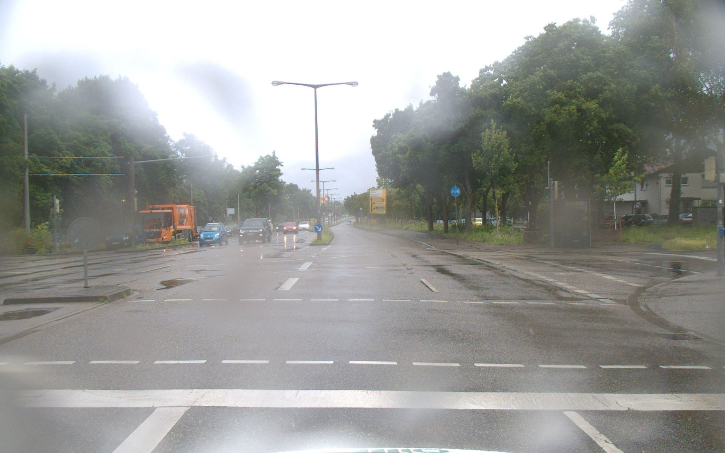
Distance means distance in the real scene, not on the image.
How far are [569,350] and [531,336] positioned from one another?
0.89 metres

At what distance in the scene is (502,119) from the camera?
44.8m

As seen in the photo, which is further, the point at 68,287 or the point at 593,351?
the point at 68,287

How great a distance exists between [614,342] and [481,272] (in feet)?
30.5

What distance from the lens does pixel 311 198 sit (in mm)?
39391

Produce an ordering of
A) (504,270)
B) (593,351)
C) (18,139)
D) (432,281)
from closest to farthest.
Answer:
(593,351) → (432,281) → (504,270) → (18,139)

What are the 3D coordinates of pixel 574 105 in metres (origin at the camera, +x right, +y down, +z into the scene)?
(13.59, -7.37, 40.22)

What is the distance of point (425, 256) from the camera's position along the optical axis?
80.7 feet

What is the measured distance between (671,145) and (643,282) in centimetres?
4829

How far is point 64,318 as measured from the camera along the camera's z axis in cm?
969

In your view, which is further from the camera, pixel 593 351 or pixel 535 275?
pixel 535 275

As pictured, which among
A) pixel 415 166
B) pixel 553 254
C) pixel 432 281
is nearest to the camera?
pixel 432 281

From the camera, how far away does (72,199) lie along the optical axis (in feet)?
216

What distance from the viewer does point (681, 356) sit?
7.14 metres

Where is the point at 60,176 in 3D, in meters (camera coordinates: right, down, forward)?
(-30.66, -4.36, 60.71)

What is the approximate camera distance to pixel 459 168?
4928 centimetres

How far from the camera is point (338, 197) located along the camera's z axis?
39.7 meters

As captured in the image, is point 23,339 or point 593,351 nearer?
point 593,351

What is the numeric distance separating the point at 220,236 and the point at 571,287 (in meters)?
33.7

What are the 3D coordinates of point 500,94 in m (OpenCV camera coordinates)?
(9.46, -8.78, 43.85)

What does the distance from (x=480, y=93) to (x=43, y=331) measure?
3870cm

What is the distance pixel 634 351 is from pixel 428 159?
3856 centimetres

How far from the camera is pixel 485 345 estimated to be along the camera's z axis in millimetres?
7651
